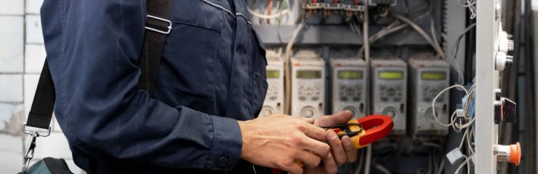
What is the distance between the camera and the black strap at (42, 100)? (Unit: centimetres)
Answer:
189.1
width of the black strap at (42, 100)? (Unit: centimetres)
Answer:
3.9
